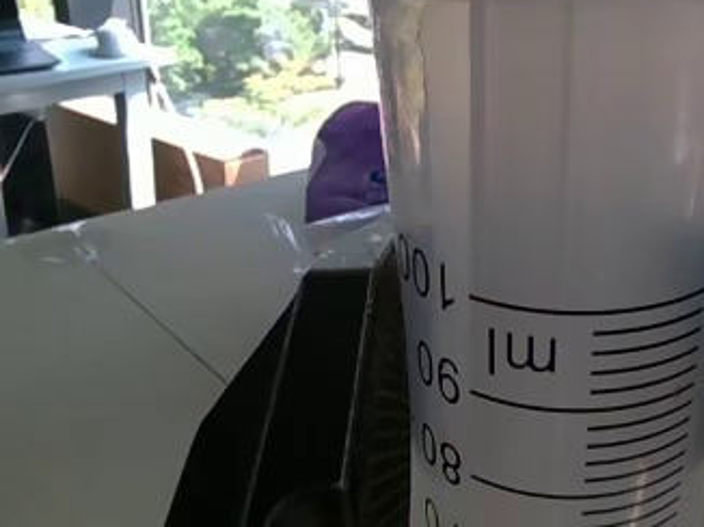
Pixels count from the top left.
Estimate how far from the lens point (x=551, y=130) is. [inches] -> Approx. 2.7 in
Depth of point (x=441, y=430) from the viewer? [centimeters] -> Approx. 8.5 cm
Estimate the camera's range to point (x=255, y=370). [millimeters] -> Approx. 72 mm
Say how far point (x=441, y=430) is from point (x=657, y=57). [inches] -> Approx. 1.6 in
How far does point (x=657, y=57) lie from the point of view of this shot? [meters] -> Approx. 0.066 m
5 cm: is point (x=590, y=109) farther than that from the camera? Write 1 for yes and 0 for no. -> 1
